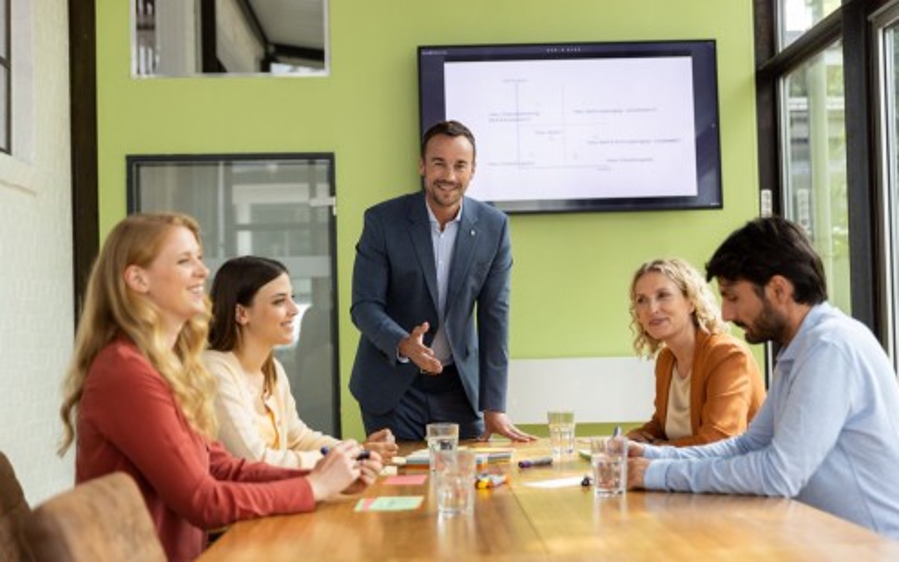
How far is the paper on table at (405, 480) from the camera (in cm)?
269.3
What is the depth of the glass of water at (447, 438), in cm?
287.1
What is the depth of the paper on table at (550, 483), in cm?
260.0
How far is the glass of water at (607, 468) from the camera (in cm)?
237.3
